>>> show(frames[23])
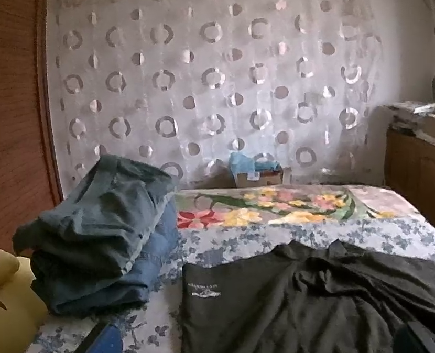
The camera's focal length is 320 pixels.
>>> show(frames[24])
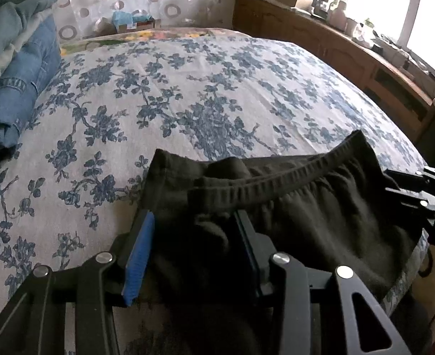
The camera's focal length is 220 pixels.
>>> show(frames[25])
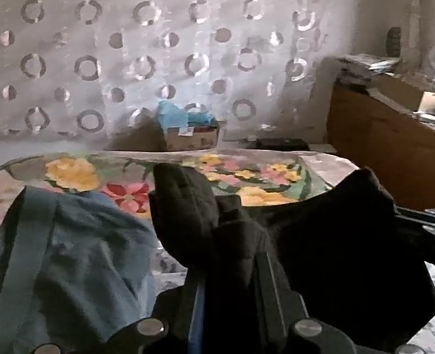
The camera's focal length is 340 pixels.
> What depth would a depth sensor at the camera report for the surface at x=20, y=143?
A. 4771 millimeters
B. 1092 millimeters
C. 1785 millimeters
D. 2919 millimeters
C
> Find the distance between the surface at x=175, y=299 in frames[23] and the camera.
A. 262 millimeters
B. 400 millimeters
B
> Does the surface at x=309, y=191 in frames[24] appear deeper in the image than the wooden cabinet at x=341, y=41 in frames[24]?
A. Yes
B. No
B
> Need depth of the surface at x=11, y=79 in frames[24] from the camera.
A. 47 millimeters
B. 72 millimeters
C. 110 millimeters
C
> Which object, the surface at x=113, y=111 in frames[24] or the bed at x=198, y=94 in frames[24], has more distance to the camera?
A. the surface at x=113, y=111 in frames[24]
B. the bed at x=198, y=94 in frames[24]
B
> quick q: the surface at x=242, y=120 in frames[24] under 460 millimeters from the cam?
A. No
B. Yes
B
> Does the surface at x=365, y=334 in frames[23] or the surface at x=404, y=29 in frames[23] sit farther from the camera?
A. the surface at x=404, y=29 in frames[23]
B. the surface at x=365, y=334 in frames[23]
A
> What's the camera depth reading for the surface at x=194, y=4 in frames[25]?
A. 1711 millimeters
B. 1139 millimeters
A
